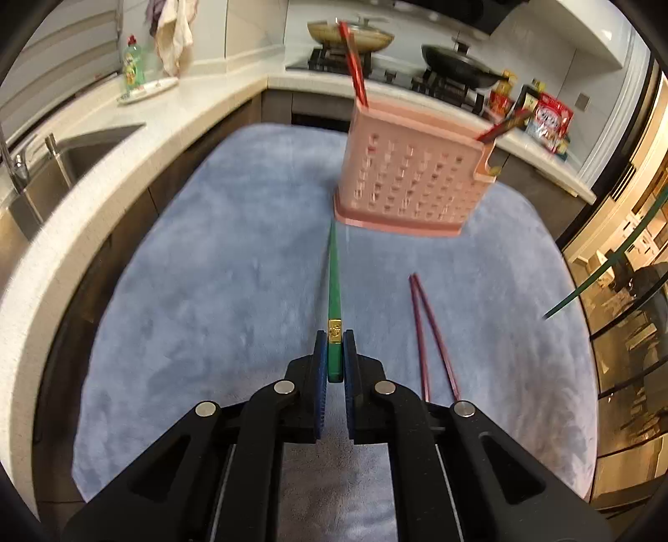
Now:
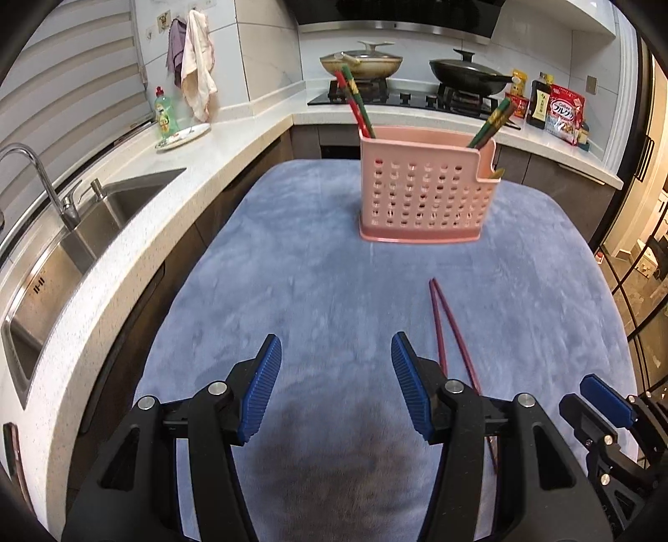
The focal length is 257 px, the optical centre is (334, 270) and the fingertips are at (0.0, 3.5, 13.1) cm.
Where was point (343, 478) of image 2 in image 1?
[323, 493]
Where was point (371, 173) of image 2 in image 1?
[363, 150]
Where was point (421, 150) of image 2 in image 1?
[424, 136]
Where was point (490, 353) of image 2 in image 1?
[469, 359]
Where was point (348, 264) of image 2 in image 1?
[321, 249]
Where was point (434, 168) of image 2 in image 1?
[433, 156]
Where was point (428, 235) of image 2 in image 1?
[409, 225]
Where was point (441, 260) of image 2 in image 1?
[422, 254]
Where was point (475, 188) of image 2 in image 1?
[469, 183]
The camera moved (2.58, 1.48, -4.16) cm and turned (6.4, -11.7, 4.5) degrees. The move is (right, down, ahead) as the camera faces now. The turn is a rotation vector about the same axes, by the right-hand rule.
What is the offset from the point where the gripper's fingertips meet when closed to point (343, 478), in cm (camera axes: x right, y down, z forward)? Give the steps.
In image 1: (323, 493)
Lens distortion: too large to triangulate
Depth by eye ~ 16.4 cm
Right of the camera ~ 0.8 cm
Down from the camera ~ 17.6 cm
From the fingertips = (right, down, depth) - fingertips = (0.8, 17.6, 16.4) - (0.0, 3.5, 13.1) = (0.8, 14.1, 3.3) cm
Between the fingers? no
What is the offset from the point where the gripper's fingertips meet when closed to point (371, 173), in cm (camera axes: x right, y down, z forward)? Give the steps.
In image 1: (363, 150)
Lens distortion: small
With the camera's turn undone = (363, 150) rotated by (-6.4, 11.7, -4.5) degrees = (407, 175)
Parallax in x = 407 - 371 = 36 px
Pixels from centre = 407 - 334 = 73 px
Depth = (focal length * move right - pixels from centre * move ahead) / parallax = (257 * 2.58 - 73 * (-4.16)) / 36 = (663.06 - (-303.68)) / 36 = 966.74 / 36 = 26.9 cm
Right of the camera ~ 4.1 cm
Down from the camera ~ -10.8 cm
From the fingertips = (right, down, depth) - fingertips = (4.1, -10.8, 26.9) - (0.0, 3.5, 13.1) = (4.1, -14.3, 13.8) cm
Between the fingers? no
